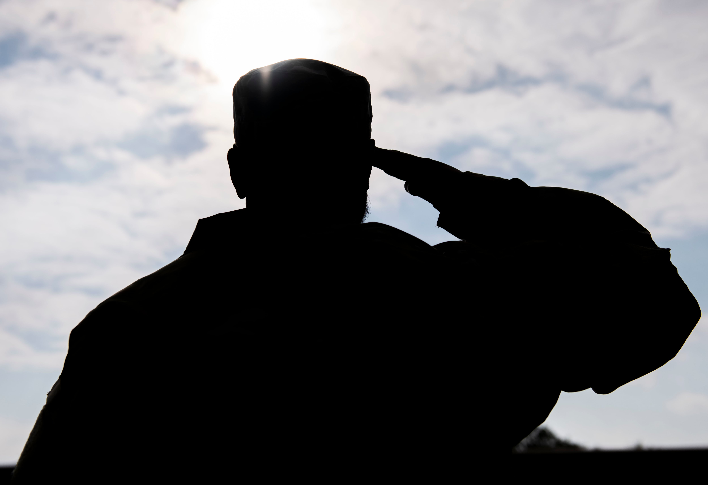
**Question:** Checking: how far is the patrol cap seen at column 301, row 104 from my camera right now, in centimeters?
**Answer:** 107.2cm

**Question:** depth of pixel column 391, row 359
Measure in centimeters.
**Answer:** 88.9cm

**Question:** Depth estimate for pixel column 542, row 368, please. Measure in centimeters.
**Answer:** 94.7cm

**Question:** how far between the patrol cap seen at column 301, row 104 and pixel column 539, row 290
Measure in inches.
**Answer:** 15.2in

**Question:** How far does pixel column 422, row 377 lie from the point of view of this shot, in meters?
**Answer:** 0.892m

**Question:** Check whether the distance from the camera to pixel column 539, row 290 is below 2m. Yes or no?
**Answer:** yes

